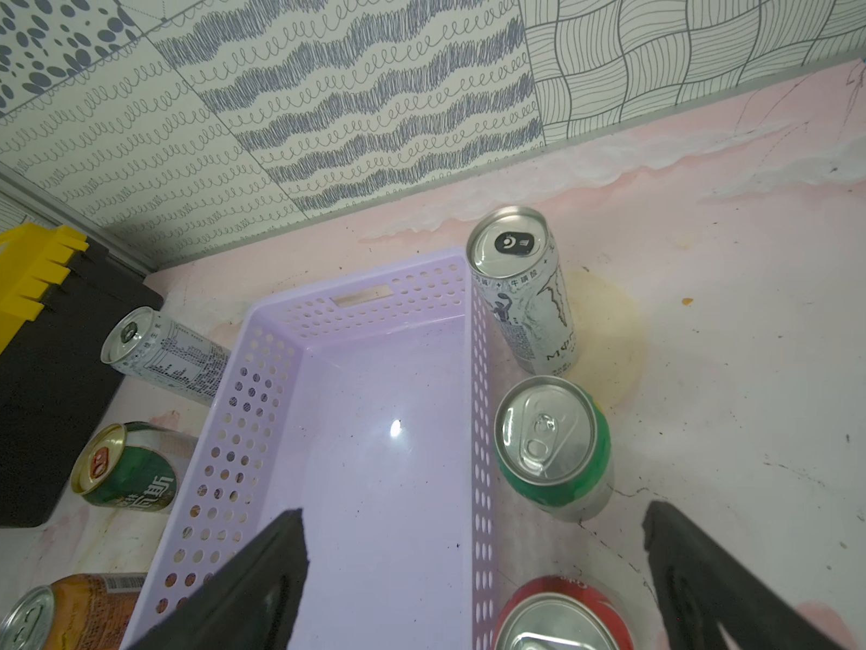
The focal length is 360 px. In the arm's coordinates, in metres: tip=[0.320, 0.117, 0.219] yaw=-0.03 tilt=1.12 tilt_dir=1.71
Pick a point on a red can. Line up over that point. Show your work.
Red can: at (558, 610)
Where the gripper would land: (570, 574)
Offset right in the picture: about 0.006 m (as if seen from straight overhead; perspective puts the point's pixel left of the landing spot)
Offset up in the picture: about -0.017 m
Picture right, in the arm's axes = (cos(yaw), sin(yaw)) = (cos(-0.03), sin(-0.03)) = (1.000, -0.030)
Picture up, in the arm's axes = (-sin(yaw), cos(yaw)) = (0.030, 1.000)
Move = offset right * picture right + offset up * picture up = 0.006 * (1.000, -0.030) + (-0.017) * (0.030, 1.000) = (0.005, -0.017) m
Goal = tip + move = (0.320, 0.117) + (0.005, -0.017) = (0.325, 0.100) m
Length of the move = sqrt(0.005^2 + (-0.017)^2) = 0.018 m
Lined up before the move (within 0.02 m)? 0.018 < 0.02, so yes
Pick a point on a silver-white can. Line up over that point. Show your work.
Silver-white can: at (511, 247)
Where the gripper would land: (570, 574)
Offset right in the picture: about 0.003 m
Offset up in the picture: about 0.150 m
Picture right, in the arm's axes = (cos(yaw), sin(yaw)) = (cos(-0.03), sin(-0.03)) = (1.000, -0.030)
Picture up, in the arm's axes = (-sin(yaw), cos(yaw)) = (0.030, 1.000)
Move = offset right * picture right + offset up * picture up = 0.003 * (1.000, -0.030) + 0.150 * (0.030, 1.000) = (0.007, 0.150) m
Goal = tip + move = (0.320, 0.117) + (0.007, 0.150) = (0.327, 0.267) m
Length of the move = sqrt(0.007^2 + 0.150^2) = 0.150 m
Lined up before the move (within 0.02 m)? 0.150 >= 0.02, so no
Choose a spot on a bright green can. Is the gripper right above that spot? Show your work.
Bright green can: at (132, 463)
Where the gripper would land: (570, 574)
Offset right in the picture: about -0.338 m
Offset up in the picture: about 0.068 m
Picture right, in the arm's axes = (cos(yaw), sin(yaw)) = (cos(-0.03), sin(-0.03)) = (1.000, -0.030)
Picture up, in the arm's axes = (-sin(yaw), cos(yaw)) = (0.030, 1.000)
Move = offset right * picture right + offset up * picture up = -0.338 * (1.000, -0.030) + 0.068 * (0.030, 1.000) = (-0.336, 0.078) m
Goal = tip + move = (0.320, 0.117) + (-0.336, 0.078) = (-0.016, 0.195) m
Length of the move = sqrt((-0.336)^2 + 0.078^2) = 0.345 m
Lined up (within 0.02 m)? 0.345 >= 0.02, so no
